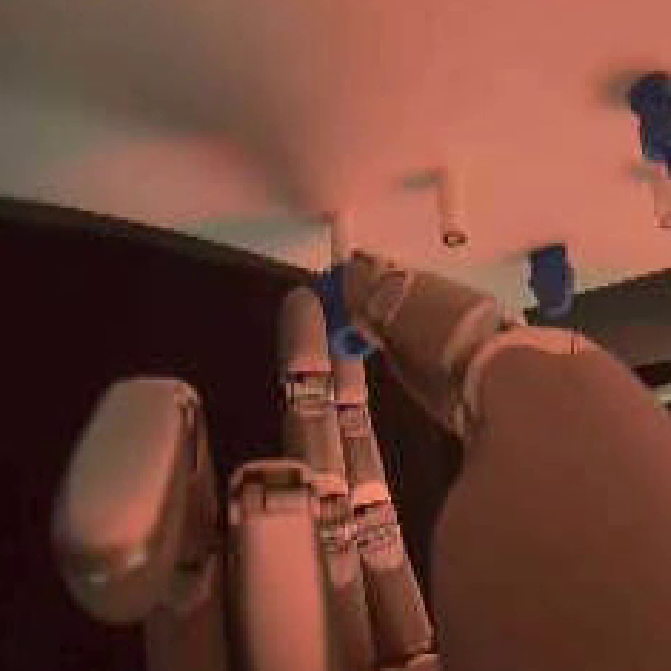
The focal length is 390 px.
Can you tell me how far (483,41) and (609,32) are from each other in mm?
29

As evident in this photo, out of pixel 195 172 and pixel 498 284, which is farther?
pixel 498 284

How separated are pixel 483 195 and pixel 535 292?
2.27 inches

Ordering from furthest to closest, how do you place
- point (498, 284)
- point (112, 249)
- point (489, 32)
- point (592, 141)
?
point (498, 284)
point (112, 249)
point (592, 141)
point (489, 32)

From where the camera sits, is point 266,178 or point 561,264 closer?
point 266,178

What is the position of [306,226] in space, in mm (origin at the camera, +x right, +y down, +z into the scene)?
(-11, -33, 148)

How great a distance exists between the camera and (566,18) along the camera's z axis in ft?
0.214

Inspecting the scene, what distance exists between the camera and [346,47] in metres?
0.080

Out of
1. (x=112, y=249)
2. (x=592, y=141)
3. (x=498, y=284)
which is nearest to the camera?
(x=592, y=141)

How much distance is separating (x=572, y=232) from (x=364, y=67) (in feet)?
0.380

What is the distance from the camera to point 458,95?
0.091 meters

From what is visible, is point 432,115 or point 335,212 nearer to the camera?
point 432,115

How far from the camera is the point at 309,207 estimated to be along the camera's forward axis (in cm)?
13.6

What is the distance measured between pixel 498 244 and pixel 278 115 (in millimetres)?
109

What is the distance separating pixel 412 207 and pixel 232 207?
0.204 feet

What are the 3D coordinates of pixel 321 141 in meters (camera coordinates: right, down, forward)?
(-0.005, -0.044, 0.107)

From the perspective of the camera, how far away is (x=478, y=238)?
158 millimetres

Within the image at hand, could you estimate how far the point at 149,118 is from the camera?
3.63 inches

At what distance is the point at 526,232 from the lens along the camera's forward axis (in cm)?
15.1

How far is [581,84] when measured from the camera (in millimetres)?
80

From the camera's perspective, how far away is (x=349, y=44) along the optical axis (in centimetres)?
7.9

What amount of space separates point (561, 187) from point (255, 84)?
4.04 inches

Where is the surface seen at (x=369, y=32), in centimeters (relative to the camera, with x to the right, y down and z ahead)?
(0.4, -5.2, 7.6)
